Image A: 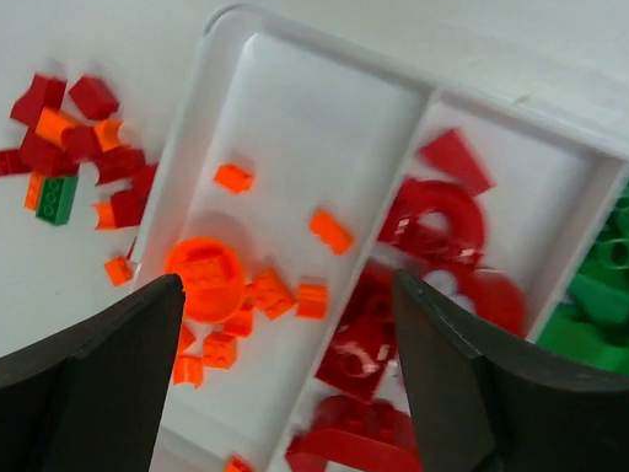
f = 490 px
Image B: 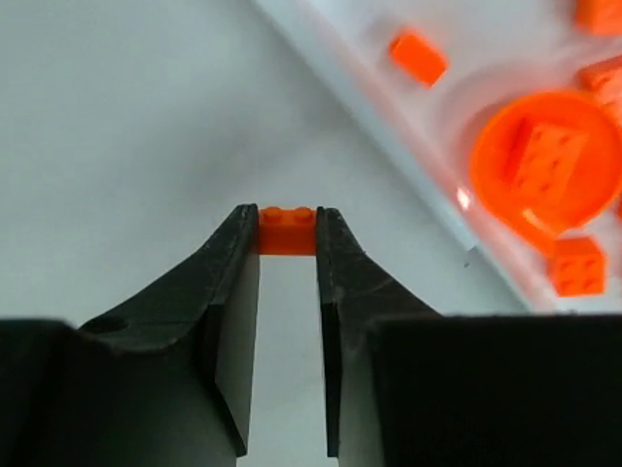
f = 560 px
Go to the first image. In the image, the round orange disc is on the left.
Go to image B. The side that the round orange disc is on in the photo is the right.
